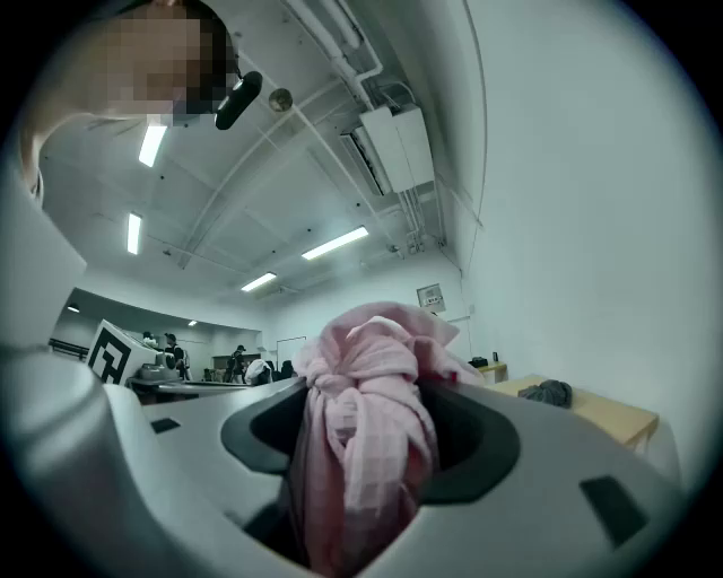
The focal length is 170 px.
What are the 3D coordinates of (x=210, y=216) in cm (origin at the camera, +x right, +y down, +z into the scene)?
(-277.4, -135.5, 232.8)

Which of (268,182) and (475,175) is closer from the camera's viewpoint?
(475,175)

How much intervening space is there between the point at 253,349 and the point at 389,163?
6.351 m

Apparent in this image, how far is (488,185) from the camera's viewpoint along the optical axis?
39.61 inches

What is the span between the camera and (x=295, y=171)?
80.91 inches

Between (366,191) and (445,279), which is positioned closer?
(366,191)

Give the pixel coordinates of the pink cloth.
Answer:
(367, 429)

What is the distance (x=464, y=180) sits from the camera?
145.4cm

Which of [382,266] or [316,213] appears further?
[382,266]

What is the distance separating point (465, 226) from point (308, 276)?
375.5cm

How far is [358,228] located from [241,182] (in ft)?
6.217

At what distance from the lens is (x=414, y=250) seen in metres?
3.587

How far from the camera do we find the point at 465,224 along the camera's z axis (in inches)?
74.88

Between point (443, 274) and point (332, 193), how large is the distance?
2.567m

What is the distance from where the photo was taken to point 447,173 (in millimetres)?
1894

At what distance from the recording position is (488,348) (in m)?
2.133

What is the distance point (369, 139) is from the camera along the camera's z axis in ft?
4.571

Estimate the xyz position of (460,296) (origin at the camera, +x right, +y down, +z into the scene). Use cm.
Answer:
(183.8, 10.3, 301.8)
